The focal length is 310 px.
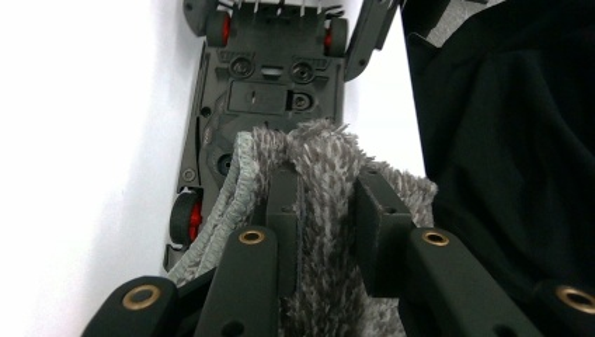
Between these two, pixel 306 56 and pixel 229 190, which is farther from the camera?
pixel 306 56

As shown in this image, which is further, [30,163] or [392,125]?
[392,125]

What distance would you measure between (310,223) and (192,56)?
0.130 metres

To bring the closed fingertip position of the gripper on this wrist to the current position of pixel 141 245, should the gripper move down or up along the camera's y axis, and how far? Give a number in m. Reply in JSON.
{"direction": "down", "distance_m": 0.028}

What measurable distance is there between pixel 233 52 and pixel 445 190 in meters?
0.209

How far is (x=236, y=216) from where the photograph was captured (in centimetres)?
9.3

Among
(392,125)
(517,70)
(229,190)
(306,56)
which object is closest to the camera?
(229,190)

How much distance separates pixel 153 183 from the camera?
0.148m

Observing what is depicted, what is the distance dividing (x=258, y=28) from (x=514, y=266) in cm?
25.8

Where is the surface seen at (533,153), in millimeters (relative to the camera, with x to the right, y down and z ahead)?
(191, -13, 244)

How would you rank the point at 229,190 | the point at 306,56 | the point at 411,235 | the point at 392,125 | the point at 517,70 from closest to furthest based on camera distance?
1. the point at 411,235
2. the point at 229,190
3. the point at 306,56
4. the point at 392,125
5. the point at 517,70

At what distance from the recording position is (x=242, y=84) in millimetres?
133

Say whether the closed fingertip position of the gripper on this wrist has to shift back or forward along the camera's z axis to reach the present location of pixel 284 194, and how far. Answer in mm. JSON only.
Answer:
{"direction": "back", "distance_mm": 33}

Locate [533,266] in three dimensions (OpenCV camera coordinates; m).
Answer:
(0.184, 0.075, 0.235)

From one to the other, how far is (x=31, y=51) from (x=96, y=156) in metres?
0.067

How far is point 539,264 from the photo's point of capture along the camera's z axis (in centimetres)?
23.2

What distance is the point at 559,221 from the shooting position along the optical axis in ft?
0.748

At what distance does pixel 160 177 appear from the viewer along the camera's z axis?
0.150 m

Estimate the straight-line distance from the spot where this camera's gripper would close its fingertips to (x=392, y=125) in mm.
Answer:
90

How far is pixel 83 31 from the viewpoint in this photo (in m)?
0.163

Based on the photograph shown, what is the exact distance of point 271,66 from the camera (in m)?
0.135

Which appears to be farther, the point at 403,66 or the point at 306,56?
the point at 403,66

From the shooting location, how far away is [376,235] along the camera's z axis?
73mm

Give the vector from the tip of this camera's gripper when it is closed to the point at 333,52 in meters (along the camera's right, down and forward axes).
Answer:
(0.007, -0.062, 0.028)

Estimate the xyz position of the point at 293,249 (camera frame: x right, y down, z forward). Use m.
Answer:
(-0.001, 0.019, 0.073)

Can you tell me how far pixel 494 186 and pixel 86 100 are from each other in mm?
287

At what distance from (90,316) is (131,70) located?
0.393ft
